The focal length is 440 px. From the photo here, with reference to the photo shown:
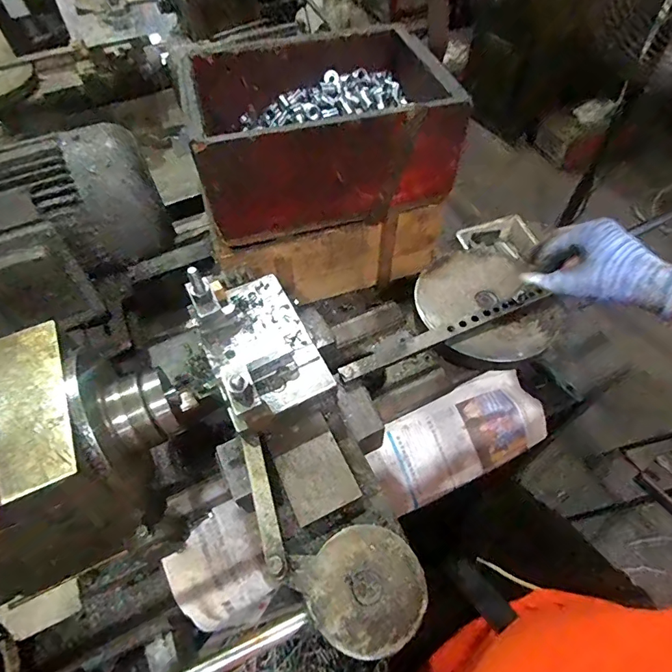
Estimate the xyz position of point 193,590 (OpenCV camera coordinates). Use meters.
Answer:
(-0.172, 0.306, 0.526)

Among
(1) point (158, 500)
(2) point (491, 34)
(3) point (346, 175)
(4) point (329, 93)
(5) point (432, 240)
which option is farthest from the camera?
(2) point (491, 34)

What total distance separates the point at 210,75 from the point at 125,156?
0.18 meters

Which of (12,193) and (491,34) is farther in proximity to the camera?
(491,34)

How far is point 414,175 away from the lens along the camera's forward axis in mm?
610

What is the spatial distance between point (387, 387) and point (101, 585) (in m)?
0.43

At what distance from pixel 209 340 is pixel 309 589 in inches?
10.68

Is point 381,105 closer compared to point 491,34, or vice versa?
point 381,105

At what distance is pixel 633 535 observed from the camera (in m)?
1.13

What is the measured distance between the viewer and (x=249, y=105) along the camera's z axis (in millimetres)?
684

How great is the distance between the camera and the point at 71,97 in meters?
1.08

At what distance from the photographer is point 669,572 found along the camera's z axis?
3.546 feet

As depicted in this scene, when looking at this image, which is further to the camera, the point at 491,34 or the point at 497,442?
the point at 491,34

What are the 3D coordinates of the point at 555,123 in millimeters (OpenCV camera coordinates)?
(1076, -1041, 2134)

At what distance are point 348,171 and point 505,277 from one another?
0.27 m

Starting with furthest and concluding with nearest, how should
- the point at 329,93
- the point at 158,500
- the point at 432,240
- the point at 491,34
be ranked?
the point at 491,34, the point at 432,240, the point at 329,93, the point at 158,500

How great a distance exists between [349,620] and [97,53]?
117.6cm

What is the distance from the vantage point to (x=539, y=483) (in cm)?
133.1

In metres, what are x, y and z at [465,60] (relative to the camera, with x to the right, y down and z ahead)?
(0.687, -1.468, 2.323)

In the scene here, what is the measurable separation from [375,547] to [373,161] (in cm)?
45.3

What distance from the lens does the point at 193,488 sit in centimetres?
47.3

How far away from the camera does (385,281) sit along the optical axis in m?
0.77

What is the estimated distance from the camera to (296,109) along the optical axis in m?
0.65
